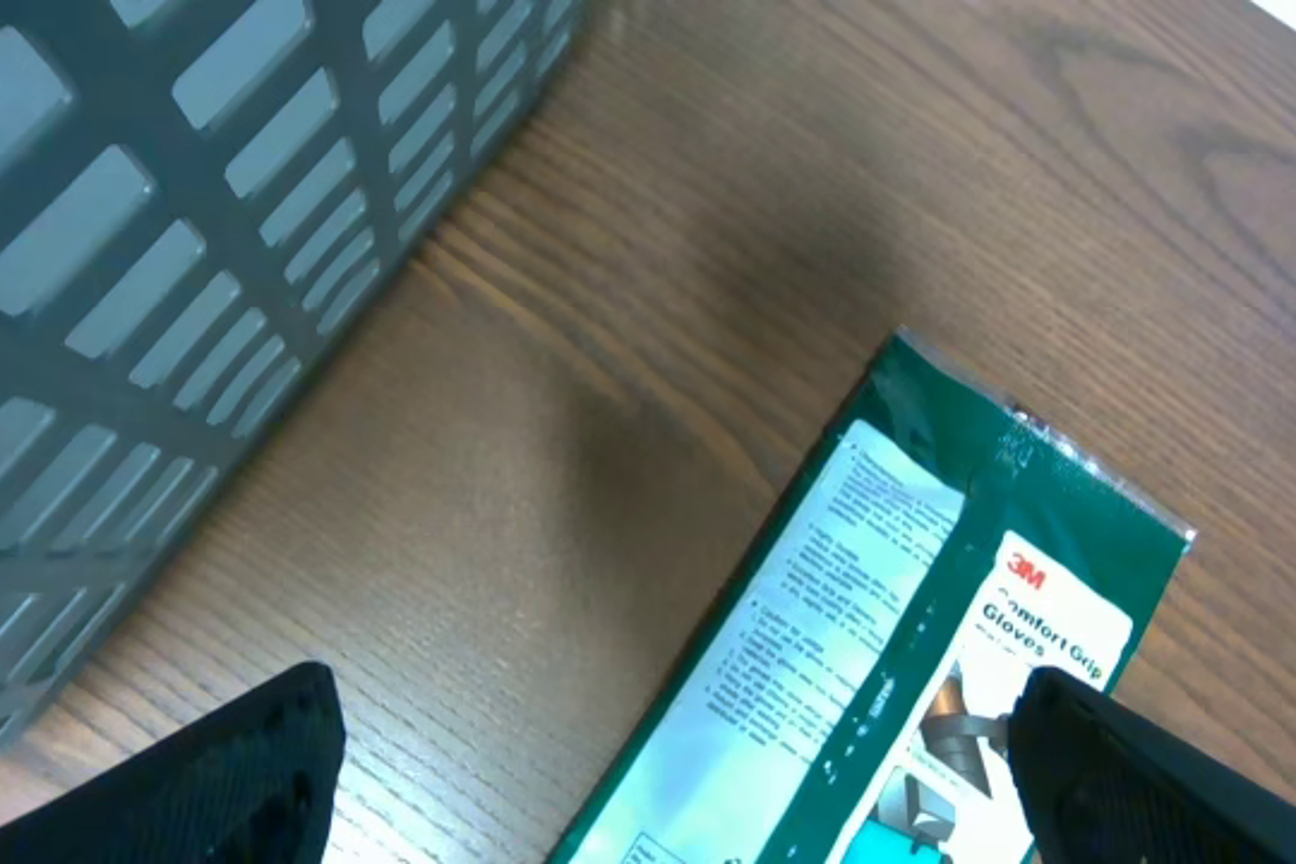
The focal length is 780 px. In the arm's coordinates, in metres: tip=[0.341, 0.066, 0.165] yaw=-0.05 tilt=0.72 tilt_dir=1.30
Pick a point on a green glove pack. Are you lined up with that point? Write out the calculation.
Green glove pack: at (963, 560)
Going straight down, the gripper lands at: (569, 658)
Offset right in the picture ≈ 0.138 m
Offset up in the picture ≈ 0.034 m
Picture right, in the arm's axes = (cos(yaw), sin(yaw)) = (cos(-0.05), sin(-0.05)) = (0.999, -0.050)
Picture up, in the arm's axes = (-sin(yaw), cos(yaw)) = (0.050, 0.999)
Move = offset right · picture right + offset up · picture up = 0.138 · (0.999, -0.050) + 0.034 · (0.050, 0.999) = (0.140, 0.027) m
Target = tip + move = (0.341, 0.066) + (0.140, 0.027) = (0.481, 0.093) m
Length of the move = √(0.140² + 0.027²) = 0.143 m
Lined up (within 0.02 m)? 0.143 ≥ 0.02, so no
